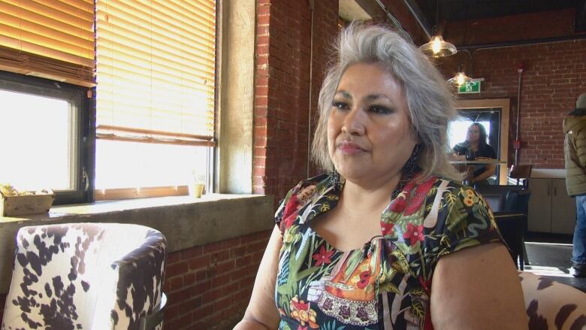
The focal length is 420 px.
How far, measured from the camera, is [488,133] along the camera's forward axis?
8.05 meters

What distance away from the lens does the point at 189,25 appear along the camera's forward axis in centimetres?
292

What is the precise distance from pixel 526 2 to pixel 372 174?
7.81 m

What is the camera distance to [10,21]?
1835 mm

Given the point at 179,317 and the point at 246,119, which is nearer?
the point at 179,317

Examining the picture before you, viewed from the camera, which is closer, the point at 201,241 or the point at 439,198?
the point at 439,198

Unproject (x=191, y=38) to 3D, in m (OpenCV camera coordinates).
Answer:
(-0.71, -0.89, 2.94)

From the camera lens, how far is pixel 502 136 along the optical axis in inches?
309

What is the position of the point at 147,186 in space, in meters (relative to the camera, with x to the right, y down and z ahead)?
(-0.94, 0.14, 2.70)

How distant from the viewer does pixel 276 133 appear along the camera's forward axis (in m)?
3.26

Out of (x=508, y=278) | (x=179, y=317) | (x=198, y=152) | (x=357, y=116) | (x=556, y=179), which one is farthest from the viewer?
(x=556, y=179)

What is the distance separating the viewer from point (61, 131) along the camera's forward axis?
2.16 meters

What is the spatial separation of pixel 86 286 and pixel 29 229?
35cm

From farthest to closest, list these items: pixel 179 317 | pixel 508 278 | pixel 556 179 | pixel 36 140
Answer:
1. pixel 556 179
2. pixel 179 317
3. pixel 36 140
4. pixel 508 278

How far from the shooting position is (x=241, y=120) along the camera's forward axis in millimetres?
3176

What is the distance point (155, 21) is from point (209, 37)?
54cm

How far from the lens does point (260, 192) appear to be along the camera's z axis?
315 cm

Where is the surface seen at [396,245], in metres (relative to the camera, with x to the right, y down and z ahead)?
(0.27, 0.21, 1.10)

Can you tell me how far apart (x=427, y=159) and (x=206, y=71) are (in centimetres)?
217

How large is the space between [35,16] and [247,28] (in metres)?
1.51

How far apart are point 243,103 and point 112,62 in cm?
104

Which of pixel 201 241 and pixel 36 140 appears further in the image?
pixel 201 241

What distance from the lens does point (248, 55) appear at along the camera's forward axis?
124 inches
